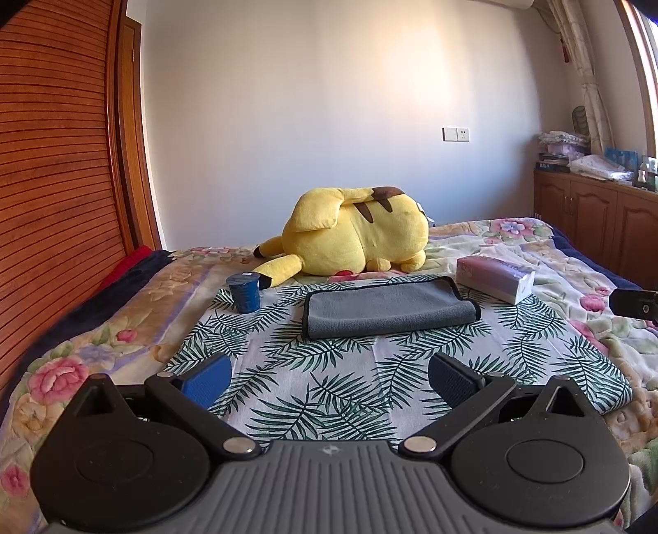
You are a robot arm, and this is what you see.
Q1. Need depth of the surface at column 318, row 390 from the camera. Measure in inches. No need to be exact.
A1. 15 in

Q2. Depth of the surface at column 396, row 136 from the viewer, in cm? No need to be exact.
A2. 160 cm

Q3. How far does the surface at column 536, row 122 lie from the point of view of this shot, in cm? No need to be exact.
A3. 148 cm

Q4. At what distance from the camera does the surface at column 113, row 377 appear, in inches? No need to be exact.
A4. 15 in

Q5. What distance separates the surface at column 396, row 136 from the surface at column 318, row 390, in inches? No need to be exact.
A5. 64 in

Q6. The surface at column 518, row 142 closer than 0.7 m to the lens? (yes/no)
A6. No

